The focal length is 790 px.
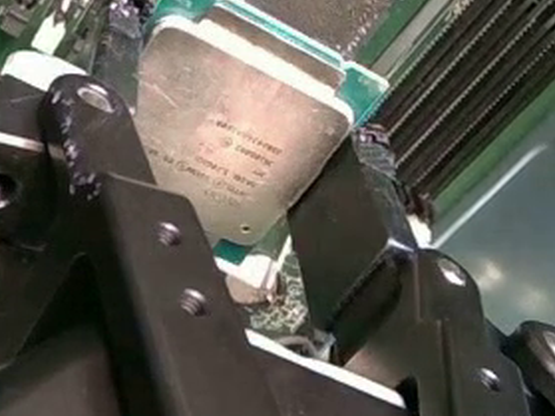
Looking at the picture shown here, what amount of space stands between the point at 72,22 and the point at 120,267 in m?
0.156

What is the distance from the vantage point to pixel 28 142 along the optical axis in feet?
0.343

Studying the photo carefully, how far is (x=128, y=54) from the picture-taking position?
13.7cm

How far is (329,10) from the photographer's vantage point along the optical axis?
0.231m

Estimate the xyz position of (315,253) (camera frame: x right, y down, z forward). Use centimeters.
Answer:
(0.7, 0.8, 14.9)

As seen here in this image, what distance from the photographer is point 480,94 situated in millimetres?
251

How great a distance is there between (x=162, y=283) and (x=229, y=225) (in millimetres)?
79

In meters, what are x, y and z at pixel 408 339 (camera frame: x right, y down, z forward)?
(0.018, 0.018, 0.113)

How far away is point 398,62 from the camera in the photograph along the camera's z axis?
0.246 m

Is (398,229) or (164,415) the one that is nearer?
(164,415)

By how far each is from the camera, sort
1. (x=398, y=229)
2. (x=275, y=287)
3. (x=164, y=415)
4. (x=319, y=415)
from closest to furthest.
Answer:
(x=164, y=415) → (x=319, y=415) → (x=398, y=229) → (x=275, y=287)

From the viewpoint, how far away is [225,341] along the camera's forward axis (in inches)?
3.08

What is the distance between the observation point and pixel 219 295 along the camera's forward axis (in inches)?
3.30

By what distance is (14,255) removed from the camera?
11.2 centimetres

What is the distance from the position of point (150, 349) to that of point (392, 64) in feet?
0.617

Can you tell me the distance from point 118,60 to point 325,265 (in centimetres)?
5.2
